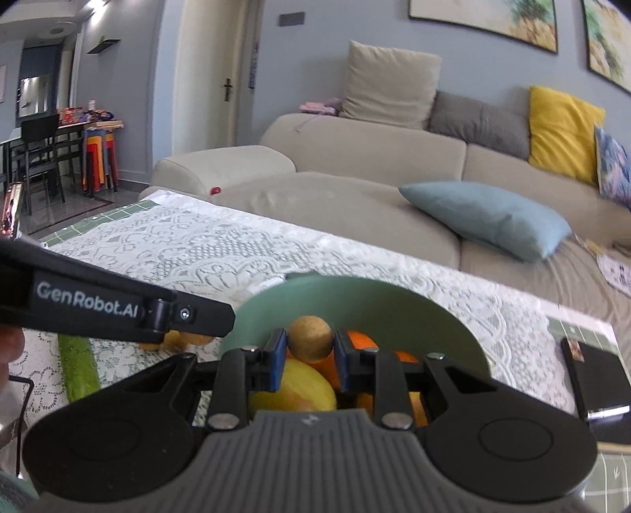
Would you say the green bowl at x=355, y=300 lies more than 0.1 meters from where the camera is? Yes
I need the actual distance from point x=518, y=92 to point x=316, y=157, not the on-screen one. 1.06 meters
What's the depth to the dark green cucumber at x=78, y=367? 0.19 meters
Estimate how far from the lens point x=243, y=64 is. 2.51 meters
